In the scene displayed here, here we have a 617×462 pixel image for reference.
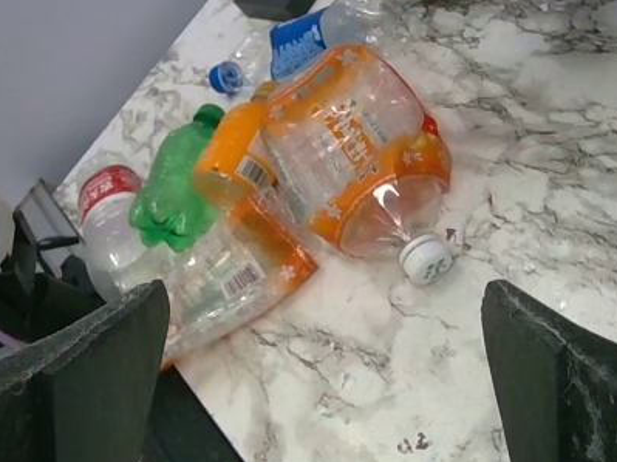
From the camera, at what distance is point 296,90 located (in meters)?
0.467

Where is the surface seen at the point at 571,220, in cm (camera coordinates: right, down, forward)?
(16.0, -0.7, 35.9)

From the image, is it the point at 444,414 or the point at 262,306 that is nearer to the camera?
the point at 444,414

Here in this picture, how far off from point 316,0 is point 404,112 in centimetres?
27.0

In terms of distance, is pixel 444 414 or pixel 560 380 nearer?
pixel 560 380

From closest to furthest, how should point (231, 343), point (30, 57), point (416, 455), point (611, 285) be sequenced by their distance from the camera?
1. point (611, 285)
2. point (416, 455)
3. point (231, 343)
4. point (30, 57)

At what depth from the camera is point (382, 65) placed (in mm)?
445

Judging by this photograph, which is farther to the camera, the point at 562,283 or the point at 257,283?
the point at 257,283

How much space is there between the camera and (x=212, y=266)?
478 mm

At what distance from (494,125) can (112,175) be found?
14.74 inches

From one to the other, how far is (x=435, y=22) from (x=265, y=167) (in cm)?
19.3

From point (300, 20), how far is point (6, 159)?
1.485 feet

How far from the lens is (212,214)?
1.718 feet

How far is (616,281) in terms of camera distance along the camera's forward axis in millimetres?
328

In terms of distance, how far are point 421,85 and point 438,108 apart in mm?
33

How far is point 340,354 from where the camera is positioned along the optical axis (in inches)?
16.33

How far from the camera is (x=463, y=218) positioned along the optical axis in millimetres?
405

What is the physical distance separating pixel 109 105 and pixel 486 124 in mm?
552

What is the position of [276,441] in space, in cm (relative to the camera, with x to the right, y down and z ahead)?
(-2.1, 14.2, 41.4)

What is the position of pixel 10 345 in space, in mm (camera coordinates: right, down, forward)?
(-250, 96, 524)

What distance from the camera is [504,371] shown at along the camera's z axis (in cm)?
12.5

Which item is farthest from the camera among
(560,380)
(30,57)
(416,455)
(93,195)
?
(30,57)

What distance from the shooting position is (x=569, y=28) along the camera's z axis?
42.4cm
